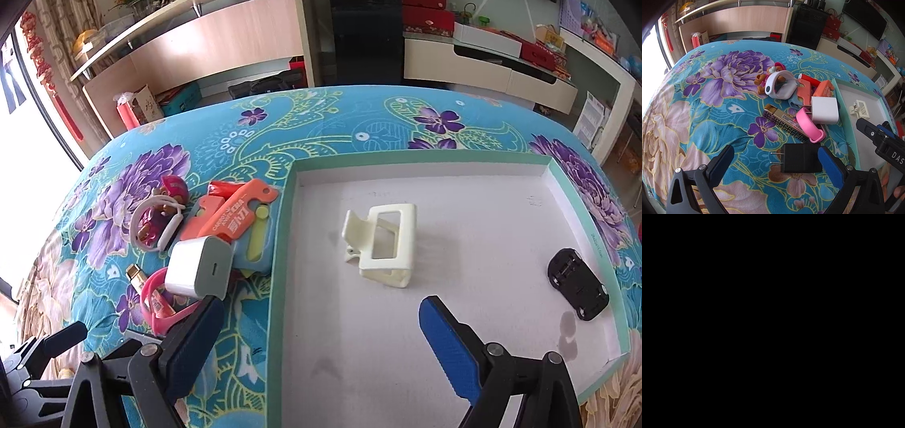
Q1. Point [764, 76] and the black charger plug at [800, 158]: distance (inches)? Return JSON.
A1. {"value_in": 5.8}

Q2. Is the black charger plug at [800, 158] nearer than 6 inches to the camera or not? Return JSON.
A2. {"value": true}

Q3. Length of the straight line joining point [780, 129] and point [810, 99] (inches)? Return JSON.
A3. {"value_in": 3.1}

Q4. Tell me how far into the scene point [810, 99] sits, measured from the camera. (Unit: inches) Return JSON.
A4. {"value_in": 6.9}

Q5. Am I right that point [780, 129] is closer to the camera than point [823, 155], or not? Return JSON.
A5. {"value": false}

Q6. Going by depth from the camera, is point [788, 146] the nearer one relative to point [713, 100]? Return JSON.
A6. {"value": true}

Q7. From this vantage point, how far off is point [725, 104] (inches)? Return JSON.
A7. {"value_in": 6.4}

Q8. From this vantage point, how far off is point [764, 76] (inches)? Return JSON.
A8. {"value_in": 6.9}

